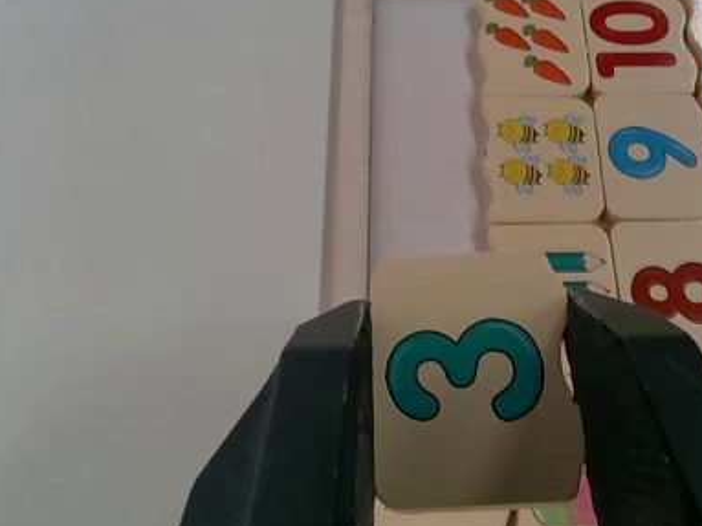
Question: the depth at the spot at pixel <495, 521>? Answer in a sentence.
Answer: The estimated depth of the spot at pixel <495, 521> from the camera is 0.141 m.

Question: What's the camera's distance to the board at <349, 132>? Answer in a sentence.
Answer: The board at <349, 132> sits 0.183 m from the camera.

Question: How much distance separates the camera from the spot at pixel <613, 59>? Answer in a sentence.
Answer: The spot at pixel <613, 59> lies at roughly 0.183 m from the camera.

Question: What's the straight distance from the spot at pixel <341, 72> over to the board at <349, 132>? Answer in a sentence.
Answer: The direct distance between the spot at pixel <341, 72> and the board at <349, 132> works out to 0.020 m.

